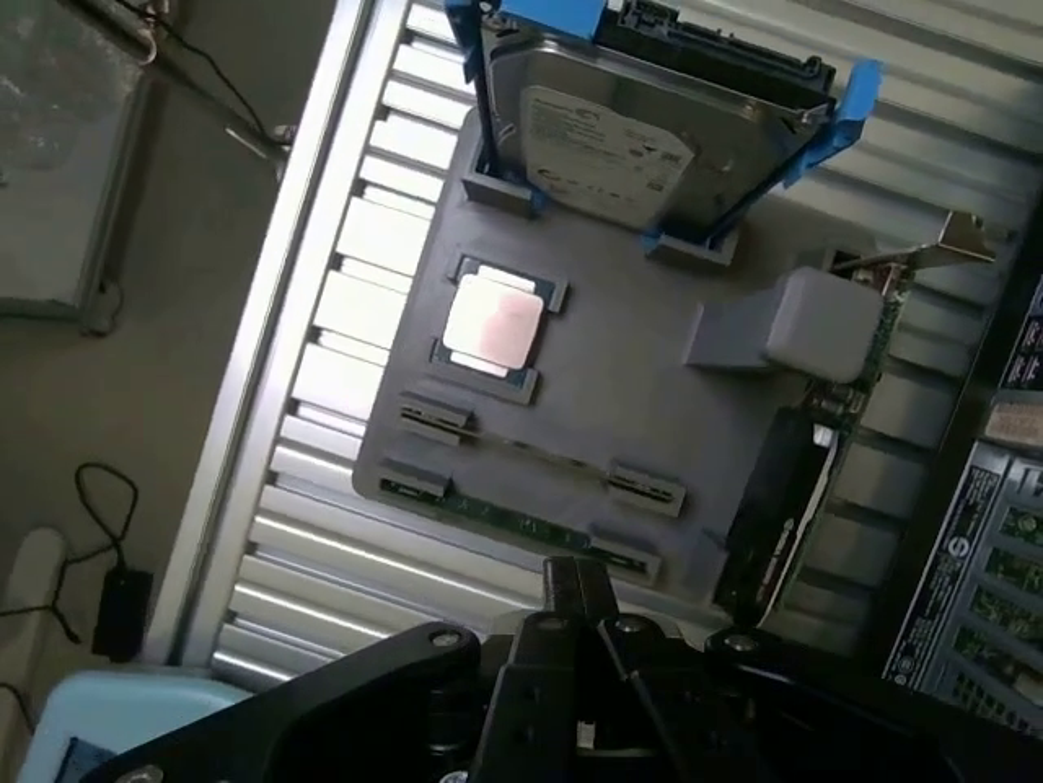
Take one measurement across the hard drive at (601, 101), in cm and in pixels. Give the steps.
Real size ≈ 10.0 cm
Edges: (484, 61), (791, 166)
Size in pixels = √((791 - 484)² + (166 - 61)²) = 324 px
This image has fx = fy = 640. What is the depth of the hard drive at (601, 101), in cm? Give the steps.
Depth = focal length · real size / size in pixels = 640 · 10.0 / 324 = 19.8 cm
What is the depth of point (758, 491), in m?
0.28
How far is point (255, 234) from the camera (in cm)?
117.3
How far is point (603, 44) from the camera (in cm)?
17.1
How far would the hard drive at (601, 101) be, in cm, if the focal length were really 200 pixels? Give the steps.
Depth = focal length · real size / size in pixels = 200 · 10.0 / 324 = 6.2 cm
